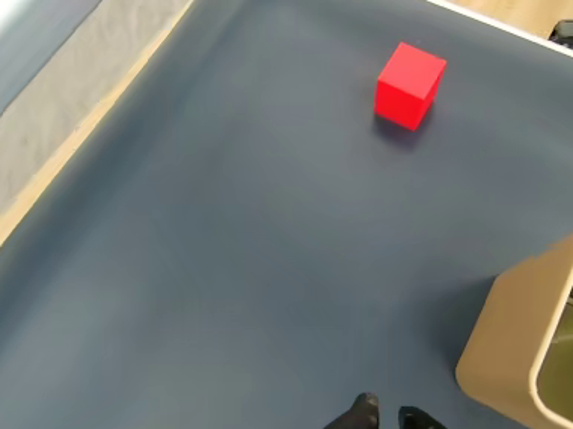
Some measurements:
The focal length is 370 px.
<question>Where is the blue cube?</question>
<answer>There is no blue cube, but there is a red one near the top of the photo, right of centre.</answer>
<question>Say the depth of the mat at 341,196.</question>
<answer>22.3 centimetres</answer>
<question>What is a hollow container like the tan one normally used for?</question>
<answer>It is normally used for holding or storing things.</answer>
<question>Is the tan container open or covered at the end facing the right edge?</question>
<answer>Open</answer>
